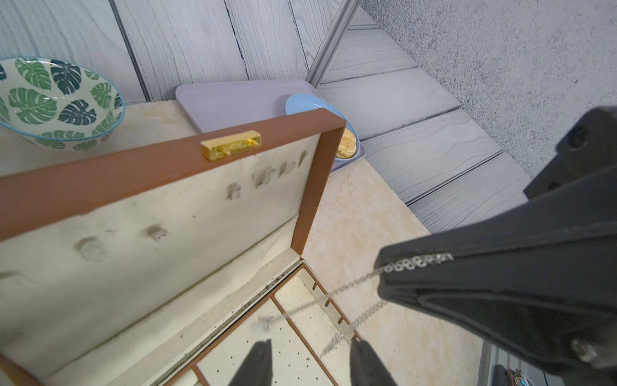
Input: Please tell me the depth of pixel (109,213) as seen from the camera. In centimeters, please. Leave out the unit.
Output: 10
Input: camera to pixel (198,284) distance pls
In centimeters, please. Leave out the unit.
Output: 19
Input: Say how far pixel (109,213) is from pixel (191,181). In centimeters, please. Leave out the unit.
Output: 4
